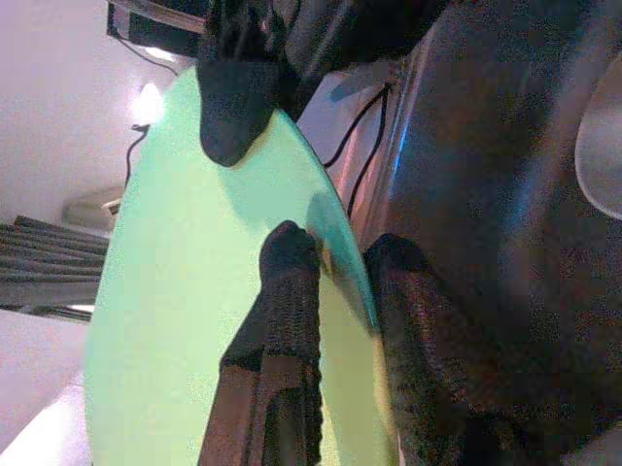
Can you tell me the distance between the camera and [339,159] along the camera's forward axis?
495 millimetres

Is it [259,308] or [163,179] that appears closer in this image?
[259,308]

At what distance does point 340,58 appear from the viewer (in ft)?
0.34

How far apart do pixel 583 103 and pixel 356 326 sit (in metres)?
0.41

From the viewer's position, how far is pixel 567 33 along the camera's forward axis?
0.37m

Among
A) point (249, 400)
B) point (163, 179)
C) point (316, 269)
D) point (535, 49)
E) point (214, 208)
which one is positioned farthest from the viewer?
point (535, 49)

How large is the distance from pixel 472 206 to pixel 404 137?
0.10 meters

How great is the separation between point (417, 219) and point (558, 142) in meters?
0.16

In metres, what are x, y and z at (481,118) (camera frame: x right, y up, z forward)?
(0.173, 0.123, 0.399)

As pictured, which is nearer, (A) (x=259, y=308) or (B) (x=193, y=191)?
(A) (x=259, y=308)

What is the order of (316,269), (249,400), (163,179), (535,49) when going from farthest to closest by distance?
(535,49), (163,179), (316,269), (249,400)

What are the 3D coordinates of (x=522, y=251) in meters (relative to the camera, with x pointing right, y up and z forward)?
(0.208, -0.013, 0.387)

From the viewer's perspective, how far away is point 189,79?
0.17 meters

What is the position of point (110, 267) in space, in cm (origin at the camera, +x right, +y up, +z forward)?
(-12.7, -1.8, 24.4)

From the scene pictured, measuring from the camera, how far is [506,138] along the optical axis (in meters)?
0.40

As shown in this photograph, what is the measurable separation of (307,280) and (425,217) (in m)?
0.36

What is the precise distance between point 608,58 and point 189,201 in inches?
15.99

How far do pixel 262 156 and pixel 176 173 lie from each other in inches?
2.78

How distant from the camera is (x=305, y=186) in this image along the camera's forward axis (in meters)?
0.11

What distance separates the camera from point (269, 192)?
0.13 meters

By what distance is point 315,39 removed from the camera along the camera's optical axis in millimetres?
101

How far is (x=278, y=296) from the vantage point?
0.08 meters

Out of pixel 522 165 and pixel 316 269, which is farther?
pixel 522 165
